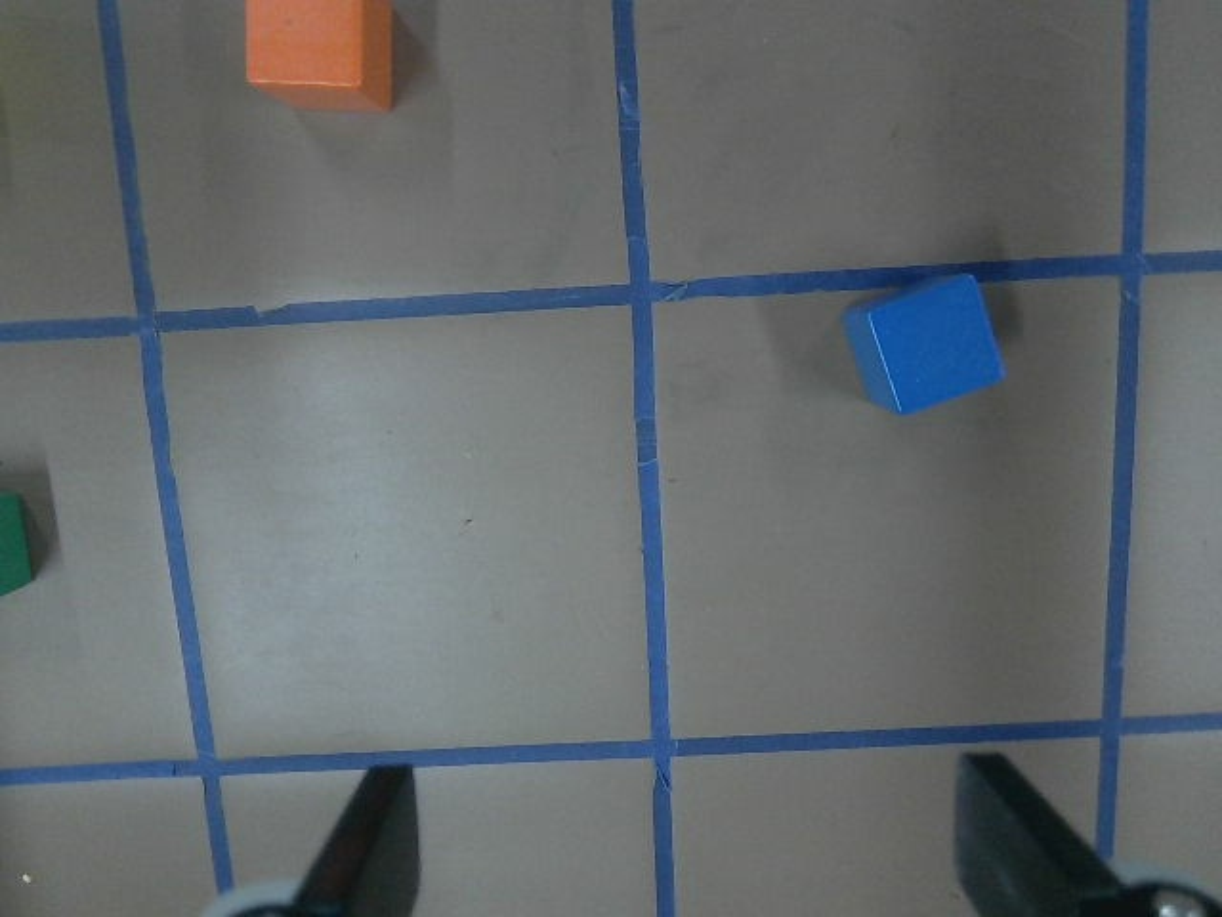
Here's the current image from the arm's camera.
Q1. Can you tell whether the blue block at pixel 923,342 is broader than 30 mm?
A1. Yes

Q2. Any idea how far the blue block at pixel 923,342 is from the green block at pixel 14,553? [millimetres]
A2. 457 mm

